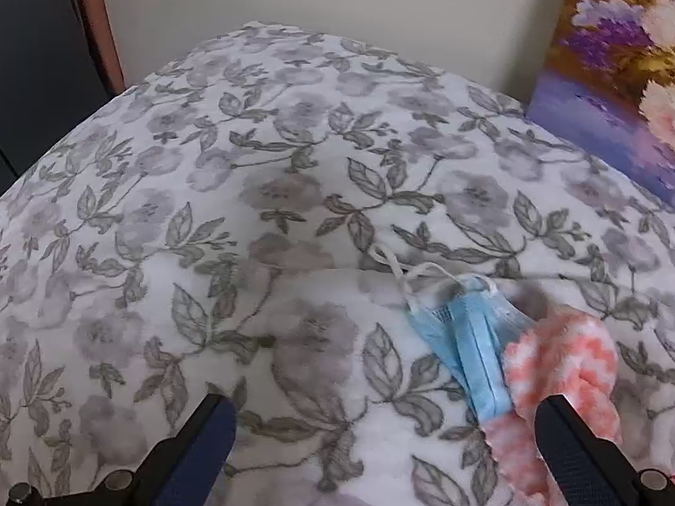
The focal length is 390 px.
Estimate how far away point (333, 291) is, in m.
0.281
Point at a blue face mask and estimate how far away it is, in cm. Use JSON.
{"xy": [471, 329], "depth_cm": 23.3}
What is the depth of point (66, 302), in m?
0.263
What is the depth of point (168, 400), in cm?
23.3
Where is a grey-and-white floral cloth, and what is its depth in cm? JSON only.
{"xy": [184, 248], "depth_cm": 29.5}
